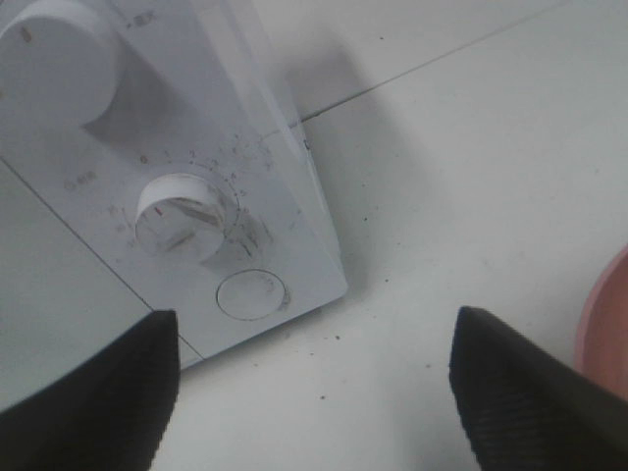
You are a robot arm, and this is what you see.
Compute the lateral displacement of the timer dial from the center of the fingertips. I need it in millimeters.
left by 52
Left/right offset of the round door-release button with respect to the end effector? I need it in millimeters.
left by 29
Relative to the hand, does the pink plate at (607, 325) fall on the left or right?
right
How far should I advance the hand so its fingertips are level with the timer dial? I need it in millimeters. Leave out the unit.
87
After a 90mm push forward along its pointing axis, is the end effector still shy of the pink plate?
Nope.
